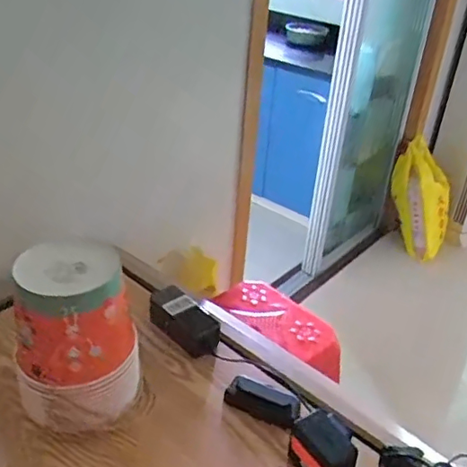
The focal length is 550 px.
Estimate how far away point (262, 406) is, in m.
0.774
